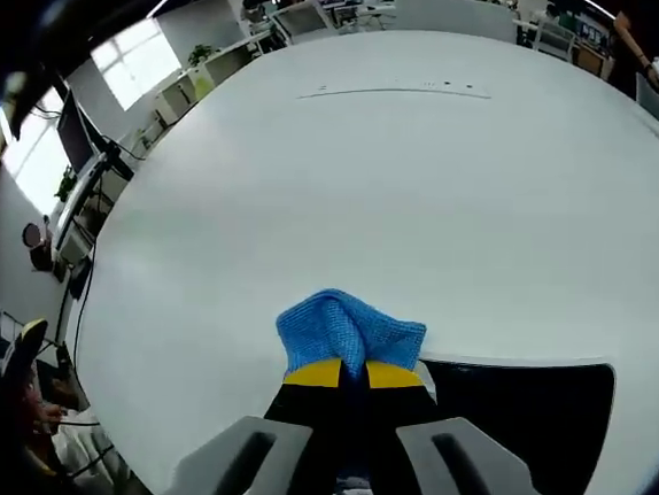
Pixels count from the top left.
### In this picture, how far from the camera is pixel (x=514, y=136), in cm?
19.1 centimeters from the camera.

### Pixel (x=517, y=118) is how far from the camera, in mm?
Around 205 millimeters.

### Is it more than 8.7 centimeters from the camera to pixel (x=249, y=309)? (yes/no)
yes

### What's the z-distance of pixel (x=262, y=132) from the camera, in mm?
About 305 millimeters.

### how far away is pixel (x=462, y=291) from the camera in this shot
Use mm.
Depth: 135 millimeters.

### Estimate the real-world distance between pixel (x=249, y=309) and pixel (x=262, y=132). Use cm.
Around 25.1 centimeters, point to point.

